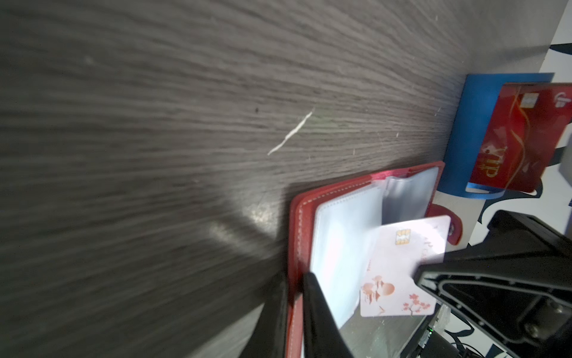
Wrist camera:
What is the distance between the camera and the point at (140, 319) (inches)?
Roughly 2.4 inches from the viewpoint.
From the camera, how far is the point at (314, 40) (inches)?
It's about 2.7 inches away.
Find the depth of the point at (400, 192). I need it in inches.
5.1 inches.
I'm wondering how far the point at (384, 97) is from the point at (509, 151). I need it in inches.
Estimated: 6.5 inches.
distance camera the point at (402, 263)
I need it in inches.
Somewhere near 5.2 inches.
